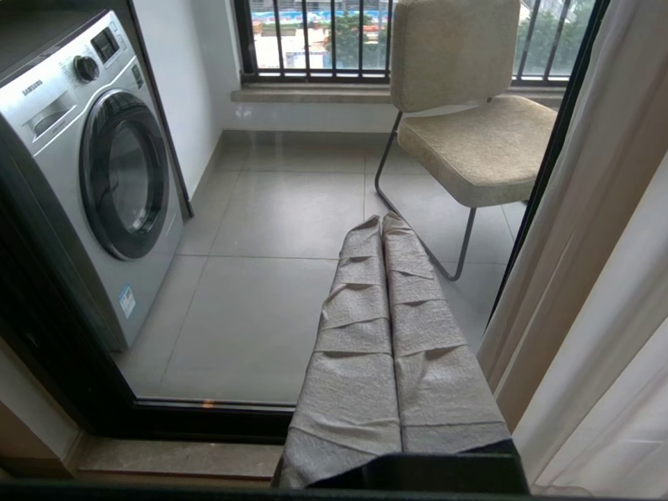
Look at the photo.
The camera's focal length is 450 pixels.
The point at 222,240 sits 4.8 feet from the camera.
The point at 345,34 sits 5.2 feet from the camera.
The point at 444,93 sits 4.4 feet from the camera.
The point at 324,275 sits 4.4 feet from the camera.
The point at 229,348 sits 3.9 feet from the camera.
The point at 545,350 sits 1.4 feet from the camera.
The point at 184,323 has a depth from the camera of 4.1 feet.
